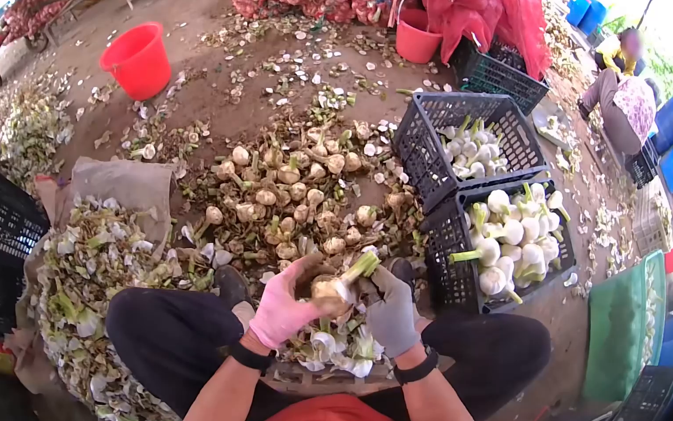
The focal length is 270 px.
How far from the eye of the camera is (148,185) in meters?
0.686

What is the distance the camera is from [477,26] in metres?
0.794

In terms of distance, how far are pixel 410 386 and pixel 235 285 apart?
51.0cm

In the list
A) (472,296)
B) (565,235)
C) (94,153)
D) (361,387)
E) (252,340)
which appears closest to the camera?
(252,340)

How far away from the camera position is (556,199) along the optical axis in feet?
2.021

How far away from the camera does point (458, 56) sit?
3.570 feet

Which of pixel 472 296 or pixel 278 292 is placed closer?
pixel 278 292

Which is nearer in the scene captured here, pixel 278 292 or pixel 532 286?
pixel 278 292

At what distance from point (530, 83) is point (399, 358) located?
4.225 ft

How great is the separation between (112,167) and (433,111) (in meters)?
1.093

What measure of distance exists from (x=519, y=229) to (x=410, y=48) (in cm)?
90.5

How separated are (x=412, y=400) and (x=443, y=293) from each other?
44.2cm

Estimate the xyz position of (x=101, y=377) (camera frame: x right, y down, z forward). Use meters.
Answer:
(-0.637, 0.496, 0.421)

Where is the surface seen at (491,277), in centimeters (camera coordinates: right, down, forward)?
(33.8, 15.0, 50.6)

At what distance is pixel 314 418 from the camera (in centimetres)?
28.7

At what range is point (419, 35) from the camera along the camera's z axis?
37.48 inches

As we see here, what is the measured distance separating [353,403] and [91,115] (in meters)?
1.484

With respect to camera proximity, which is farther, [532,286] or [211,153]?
[211,153]

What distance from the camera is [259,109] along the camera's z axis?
0.905 meters

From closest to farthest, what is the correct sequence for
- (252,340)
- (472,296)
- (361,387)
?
(252,340) → (361,387) → (472,296)

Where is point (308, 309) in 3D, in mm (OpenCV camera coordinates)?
(-33, 120, 312)

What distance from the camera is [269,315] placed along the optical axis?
31.4 cm

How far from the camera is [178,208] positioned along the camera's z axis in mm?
753
